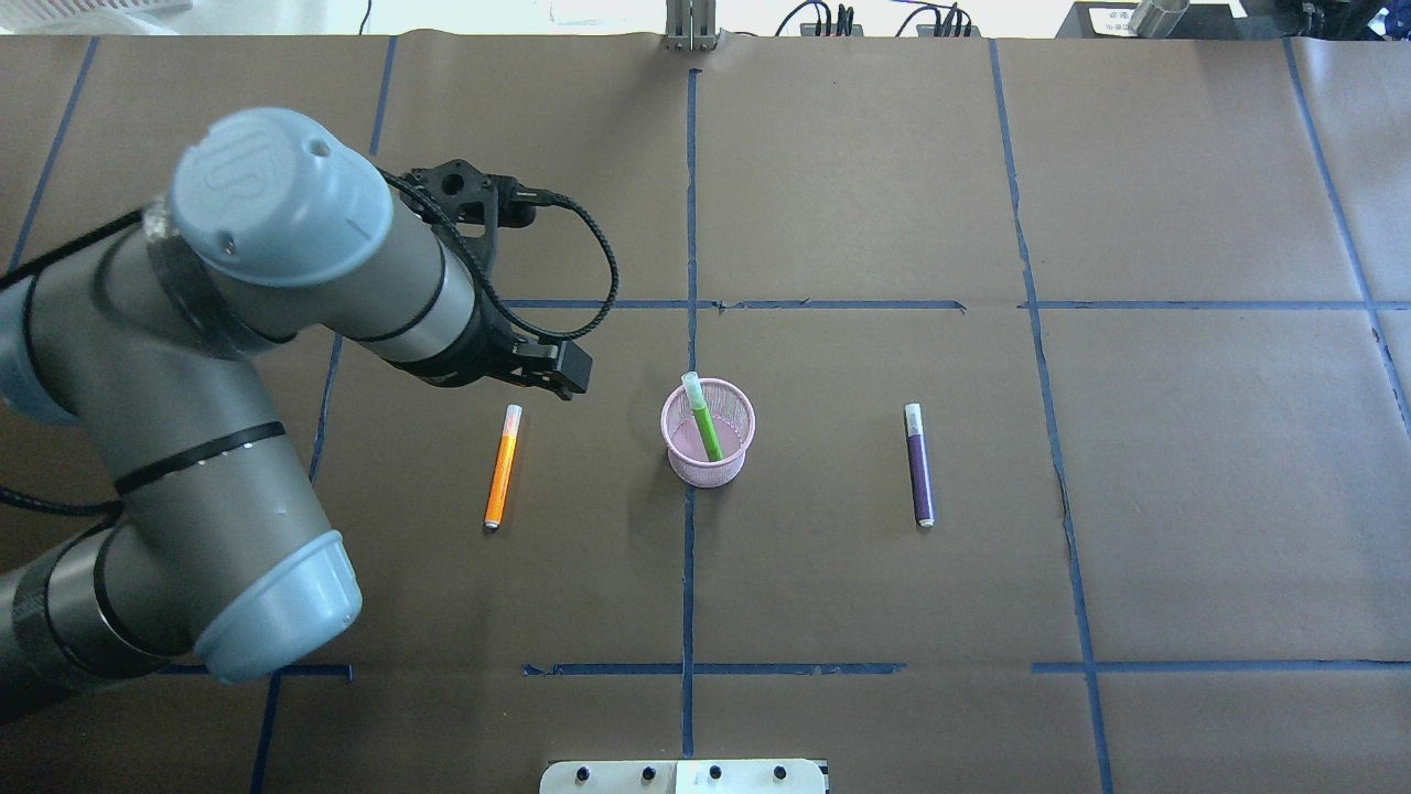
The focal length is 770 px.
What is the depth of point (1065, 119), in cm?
99.2
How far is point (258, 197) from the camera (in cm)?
31.2
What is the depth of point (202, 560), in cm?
34.6
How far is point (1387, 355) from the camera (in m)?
0.888
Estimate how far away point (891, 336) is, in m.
0.888
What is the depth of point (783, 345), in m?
0.884
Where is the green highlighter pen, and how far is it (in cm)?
(691, 384), 75.1 cm
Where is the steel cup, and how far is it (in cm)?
(1152, 19), 107.3 cm
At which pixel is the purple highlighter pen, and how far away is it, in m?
(921, 472), 0.818 m
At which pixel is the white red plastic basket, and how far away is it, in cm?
(15, 15), 114.1 cm
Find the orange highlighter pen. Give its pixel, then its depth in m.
(512, 420), 0.841 m
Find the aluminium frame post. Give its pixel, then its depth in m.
(690, 24), 0.992 m
